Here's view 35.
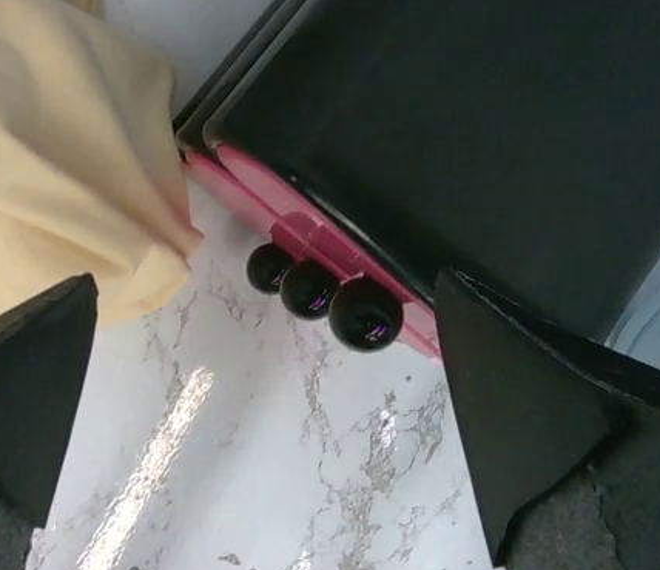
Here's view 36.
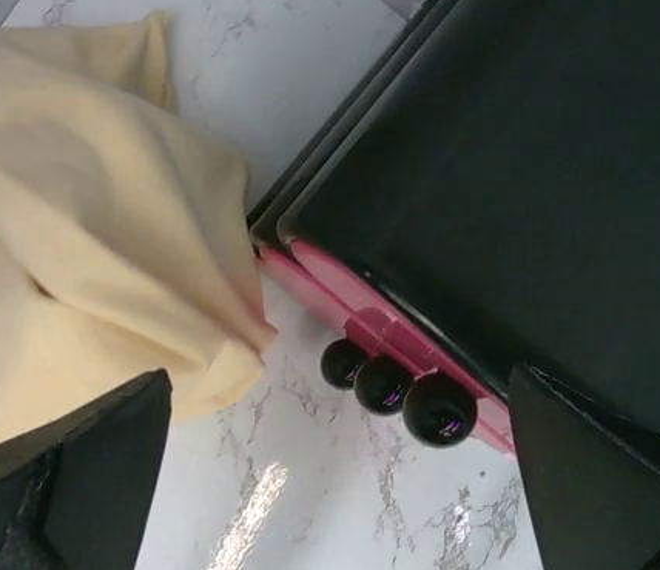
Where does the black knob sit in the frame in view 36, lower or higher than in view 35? lower
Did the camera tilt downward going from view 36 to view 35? yes
